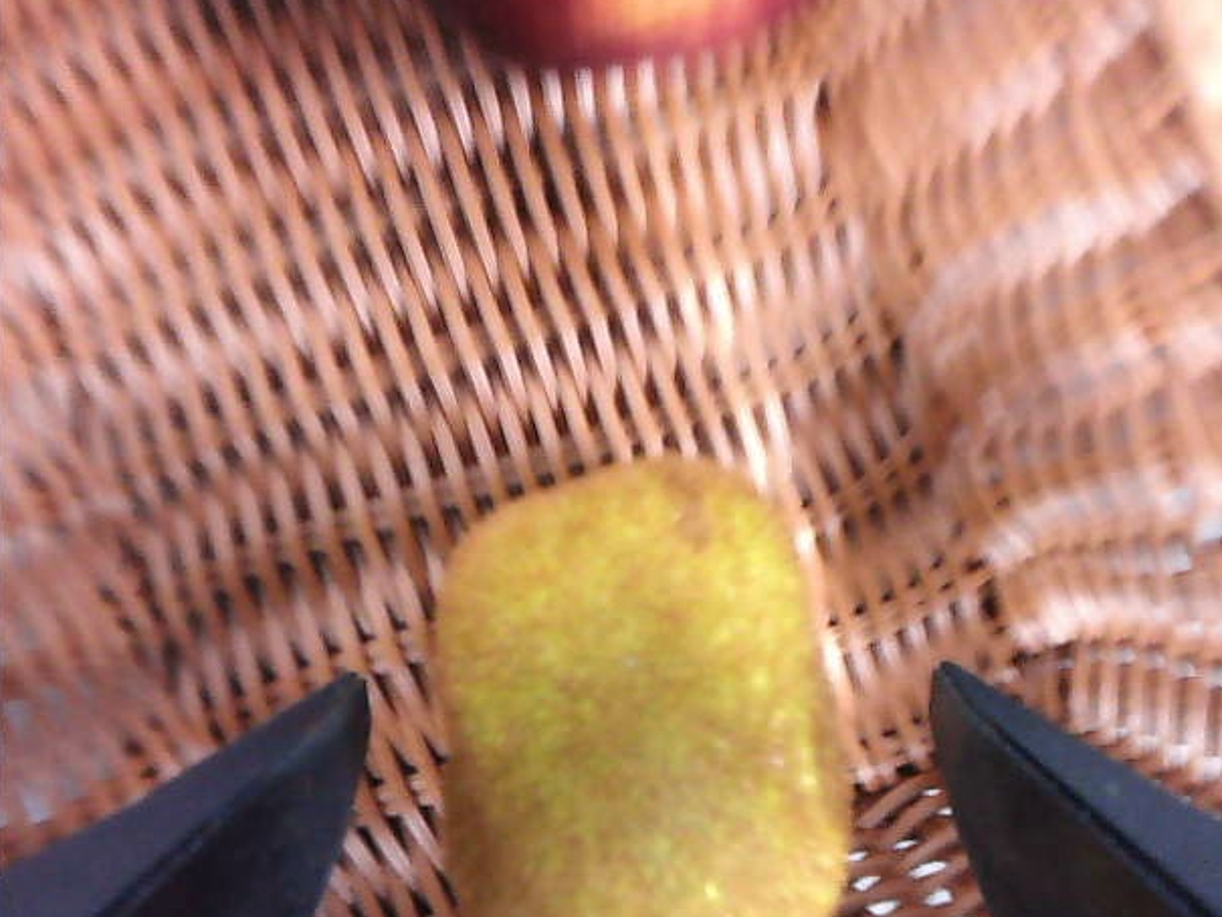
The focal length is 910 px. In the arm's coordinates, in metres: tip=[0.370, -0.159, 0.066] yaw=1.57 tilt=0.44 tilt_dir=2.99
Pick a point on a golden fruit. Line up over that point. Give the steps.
Golden fruit: pixel (639, 716)
Spot straight below the gripper: (660, 694)
Error right in the image ≈ -0.004 m
Error up in the image ≈ 0.000 m
Image right, in the arm's axes = (cos(yaw), sin(yaw)) = (cos(1.57), sin(1.57)) = (0.001, 1.000)
Image up, in the arm's axes = (-sin(yaw), cos(yaw)) = (-1.000, 0.001)
Move = error right × image right + error up × image up = -0.004 × (0.001, 1.000) + 0.000 × (-1.000, 0.001) = (0.000, -0.004) m
Target = tip + move = (0.370, -0.159) + (0.000, -0.004) = (0.370, -0.163) m
Distance to move = √(0.000² + (-0.004)²) = 0.004 m
Lined up to begin with (within 0.02 m)? 0.004 < 0.02, so yes
